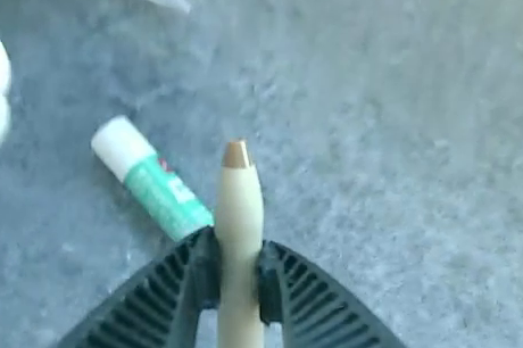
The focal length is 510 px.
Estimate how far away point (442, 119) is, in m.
0.28
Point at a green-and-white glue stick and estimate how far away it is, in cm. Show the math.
Position in the image: (118, 145)
Endpoints: (134, 195), (167, 166)
Apparent size = sqrt((167 - 134)**2 + (195 - 166)**2) = 44 px
Physical size ~ 1.9 cm
Depth = focal length * physical size / apparent size = 510 * 1.9 / 44 = 22.0 cm
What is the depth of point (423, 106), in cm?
27.9
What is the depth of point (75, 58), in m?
0.24
